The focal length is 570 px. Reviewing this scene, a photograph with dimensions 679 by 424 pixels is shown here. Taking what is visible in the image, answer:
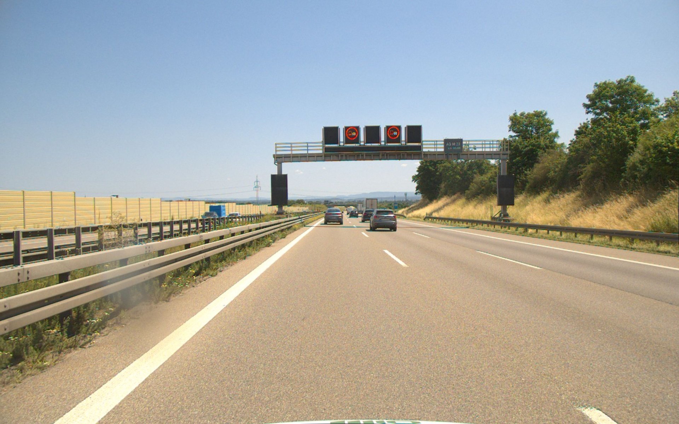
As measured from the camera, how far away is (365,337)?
22.5ft

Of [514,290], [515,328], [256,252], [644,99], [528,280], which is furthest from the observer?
[644,99]

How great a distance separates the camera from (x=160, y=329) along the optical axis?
7126 millimetres

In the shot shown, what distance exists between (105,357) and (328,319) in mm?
3038

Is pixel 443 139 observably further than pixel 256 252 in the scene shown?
Yes

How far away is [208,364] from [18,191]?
5238cm

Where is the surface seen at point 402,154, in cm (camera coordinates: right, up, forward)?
(535, 476, 5321)

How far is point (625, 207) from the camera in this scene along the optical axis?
1384 inches

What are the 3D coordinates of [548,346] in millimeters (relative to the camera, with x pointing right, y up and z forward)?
(2285, -1480, 6421)

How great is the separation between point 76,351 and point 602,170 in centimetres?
4487

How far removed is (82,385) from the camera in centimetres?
487

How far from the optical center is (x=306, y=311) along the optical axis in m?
8.59

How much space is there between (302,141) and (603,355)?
157 ft

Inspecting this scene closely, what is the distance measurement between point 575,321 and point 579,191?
1667 inches

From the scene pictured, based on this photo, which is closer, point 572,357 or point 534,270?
point 572,357

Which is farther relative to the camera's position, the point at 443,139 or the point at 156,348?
the point at 443,139

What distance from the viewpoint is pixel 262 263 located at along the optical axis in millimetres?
15724

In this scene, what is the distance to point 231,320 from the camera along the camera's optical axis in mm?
7804

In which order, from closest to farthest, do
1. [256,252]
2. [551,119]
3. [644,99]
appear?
[256,252] < [644,99] < [551,119]

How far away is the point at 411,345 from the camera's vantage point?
645 cm

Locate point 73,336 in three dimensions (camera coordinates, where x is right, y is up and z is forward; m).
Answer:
(-3.01, -1.35, 6.31)

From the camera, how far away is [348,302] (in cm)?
944

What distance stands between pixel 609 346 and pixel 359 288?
524 cm
